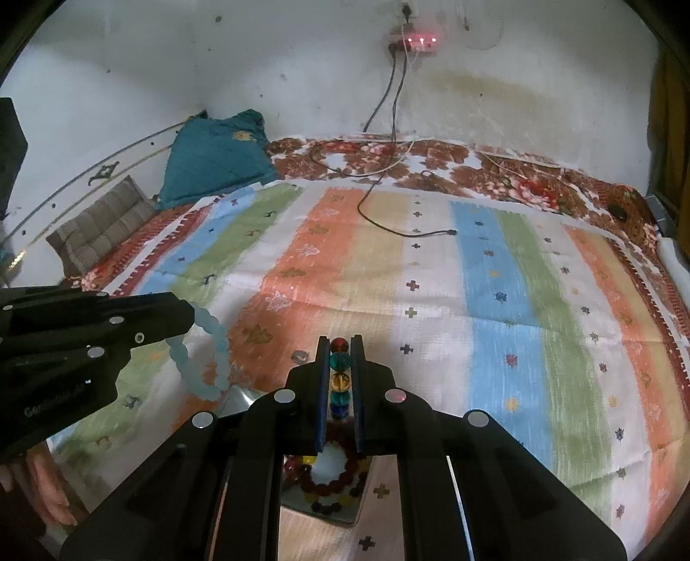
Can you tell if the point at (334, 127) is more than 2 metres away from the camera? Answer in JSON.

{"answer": false}

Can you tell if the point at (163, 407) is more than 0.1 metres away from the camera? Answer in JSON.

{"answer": true}

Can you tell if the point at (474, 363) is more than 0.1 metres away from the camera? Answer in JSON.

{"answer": true}

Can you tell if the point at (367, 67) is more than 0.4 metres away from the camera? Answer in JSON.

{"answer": true}

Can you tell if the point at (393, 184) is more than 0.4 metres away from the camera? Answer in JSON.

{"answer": true}

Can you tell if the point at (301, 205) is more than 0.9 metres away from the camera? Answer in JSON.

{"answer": false}

